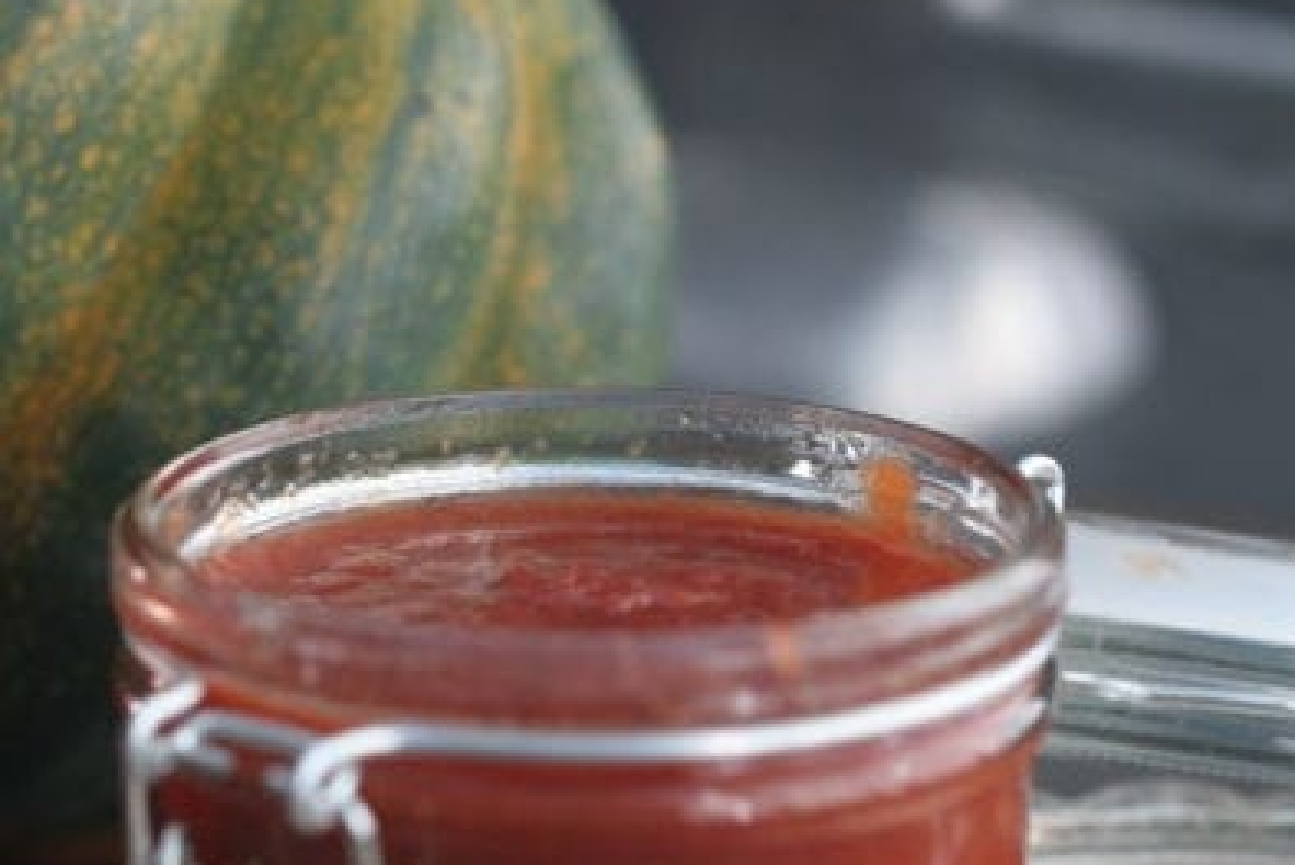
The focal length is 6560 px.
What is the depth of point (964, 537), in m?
0.682
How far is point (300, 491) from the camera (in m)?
0.690
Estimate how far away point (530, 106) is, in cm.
82.8
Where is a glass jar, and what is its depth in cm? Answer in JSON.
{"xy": [573, 830], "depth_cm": 62.0}
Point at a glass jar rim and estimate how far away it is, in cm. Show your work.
Location: (494, 462)
Edges: (119, 527), (1059, 534)
Size in pixels = √((1059 − 119)² + (534 − 527)²) = 940 px
Physical size ≈ 9.6 cm
Depth = focal length × physical size / size in pixels = 6560 × 9.6 / 940 = 67.0 cm
